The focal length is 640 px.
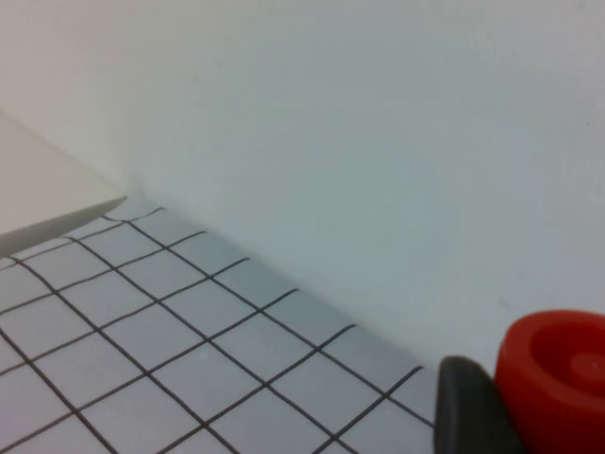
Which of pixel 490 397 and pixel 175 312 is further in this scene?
pixel 175 312

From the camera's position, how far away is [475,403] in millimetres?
94

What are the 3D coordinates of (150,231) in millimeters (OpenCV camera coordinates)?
(-108, 3, 454)

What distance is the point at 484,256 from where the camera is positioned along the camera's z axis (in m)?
0.291

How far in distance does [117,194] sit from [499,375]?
45.0cm

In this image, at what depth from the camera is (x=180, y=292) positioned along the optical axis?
1.297 ft

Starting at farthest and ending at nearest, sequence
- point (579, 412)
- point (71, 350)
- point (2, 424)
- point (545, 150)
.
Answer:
point (71, 350) > point (2, 424) > point (545, 150) > point (579, 412)

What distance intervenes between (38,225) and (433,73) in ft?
1.055

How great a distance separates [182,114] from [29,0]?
206 mm

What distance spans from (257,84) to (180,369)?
0.537ft

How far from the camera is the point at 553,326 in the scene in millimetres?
111

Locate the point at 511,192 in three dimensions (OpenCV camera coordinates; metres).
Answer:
(0.088, -0.015, 0.272)

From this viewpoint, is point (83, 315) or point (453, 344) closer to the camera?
point (453, 344)

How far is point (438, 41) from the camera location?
0.902ft

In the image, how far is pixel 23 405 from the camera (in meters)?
0.309

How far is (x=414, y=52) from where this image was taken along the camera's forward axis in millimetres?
285

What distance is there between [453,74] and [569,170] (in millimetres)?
63

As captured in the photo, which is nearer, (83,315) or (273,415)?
(273,415)

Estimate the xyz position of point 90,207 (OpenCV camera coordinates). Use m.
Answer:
(-0.164, -0.015, 0.496)

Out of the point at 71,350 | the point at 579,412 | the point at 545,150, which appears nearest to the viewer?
the point at 579,412

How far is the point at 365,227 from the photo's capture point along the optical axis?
338mm

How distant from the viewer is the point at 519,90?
256 mm

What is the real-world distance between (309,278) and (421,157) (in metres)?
0.119
